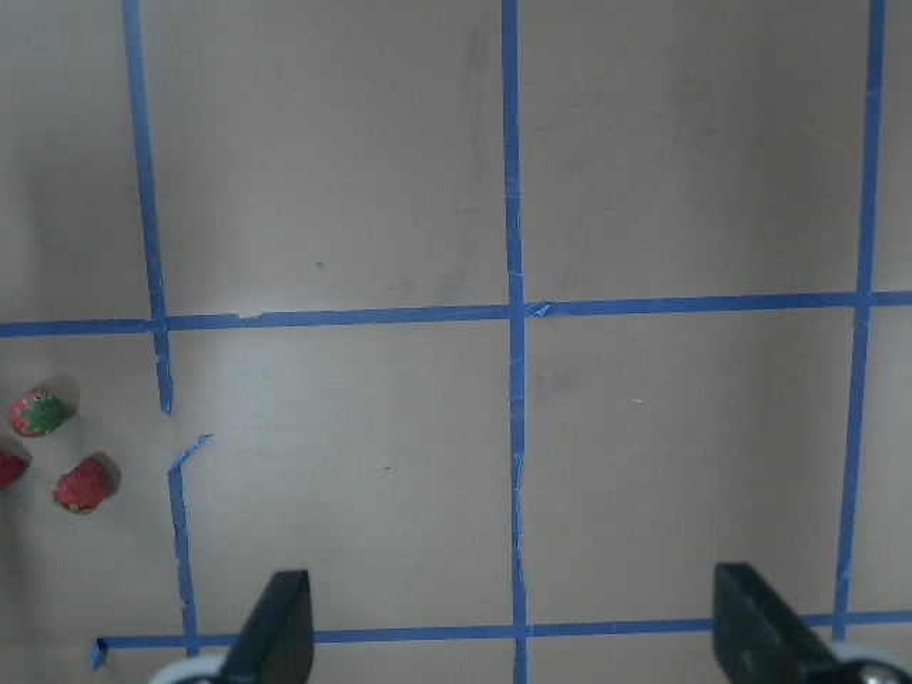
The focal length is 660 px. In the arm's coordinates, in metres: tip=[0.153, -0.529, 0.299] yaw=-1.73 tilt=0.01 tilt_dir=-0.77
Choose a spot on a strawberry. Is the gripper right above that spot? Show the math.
Strawberry: at (36, 413)
Spot straight below the gripper: (477, 387)
Error right in the picture ≈ -0.292 m
Error up in the picture ≈ -0.006 m
Picture right, in the arm's axes = (cos(yaw), sin(yaw)) = (cos(-1.73), sin(-1.73)) = (-0.159, -0.987)
Picture up, in the arm's axes = (-sin(yaw), cos(yaw)) = (0.987, -0.159)
Move = error right * picture right + error up * picture up = -0.292 * (-0.159, -0.987) + (-0.006) * (0.987, -0.159) = (0.041, 0.289) m
New position = tip + move = (0.153, -0.529) + (0.041, 0.289) = (0.194, -0.240) m
Length of the move = sqrt(0.041^2 + 0.289^2) = 0.292 m
Lined up (within 0.02 m)? 0.292 >= 0.02, so no
